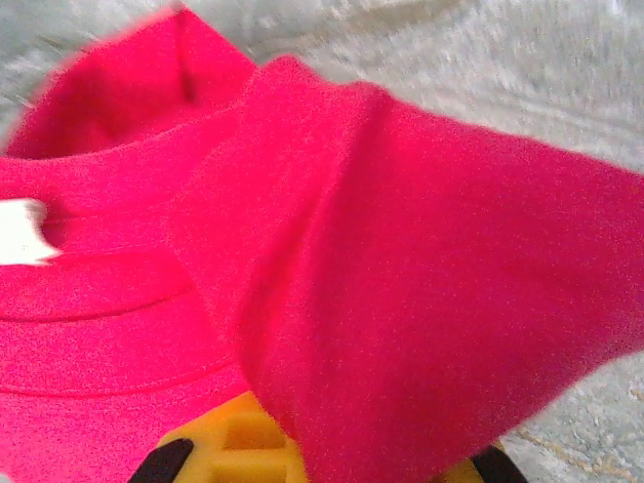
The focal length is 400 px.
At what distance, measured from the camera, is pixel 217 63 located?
184mm

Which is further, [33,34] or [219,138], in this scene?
[33,34]

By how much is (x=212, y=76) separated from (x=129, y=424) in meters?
0.147

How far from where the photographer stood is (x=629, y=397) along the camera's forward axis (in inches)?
5.45

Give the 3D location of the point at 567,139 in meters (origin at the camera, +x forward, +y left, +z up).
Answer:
(0.155, -0.096, 0.040)

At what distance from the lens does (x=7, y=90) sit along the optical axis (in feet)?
0.884

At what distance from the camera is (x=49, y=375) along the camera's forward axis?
0.398 ft

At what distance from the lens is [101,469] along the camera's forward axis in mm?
130

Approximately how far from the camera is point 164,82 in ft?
0.596

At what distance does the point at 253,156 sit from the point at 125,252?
52 mm

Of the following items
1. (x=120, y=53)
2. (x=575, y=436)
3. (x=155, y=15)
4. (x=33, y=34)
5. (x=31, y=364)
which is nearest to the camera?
(x=31, y=364)

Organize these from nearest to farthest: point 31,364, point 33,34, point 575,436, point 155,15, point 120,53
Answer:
point 31,364
point 575,436
point 120,53
point 155,15
point 33,34

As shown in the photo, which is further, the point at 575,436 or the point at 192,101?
the point at 192,101

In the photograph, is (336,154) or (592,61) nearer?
(336,154)

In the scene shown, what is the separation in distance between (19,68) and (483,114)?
297mm

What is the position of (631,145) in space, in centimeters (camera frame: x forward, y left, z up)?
(14.8, -11.5, 3.6)

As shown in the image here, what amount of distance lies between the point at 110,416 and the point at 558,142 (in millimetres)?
187

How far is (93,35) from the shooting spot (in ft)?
0.818

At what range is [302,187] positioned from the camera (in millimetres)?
126

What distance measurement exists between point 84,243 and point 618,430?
190mm

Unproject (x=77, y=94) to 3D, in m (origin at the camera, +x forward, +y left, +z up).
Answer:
(0.164, 0.101, 0.061)

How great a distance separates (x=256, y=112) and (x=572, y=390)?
15.5cm

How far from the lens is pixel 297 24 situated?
7.94 inches
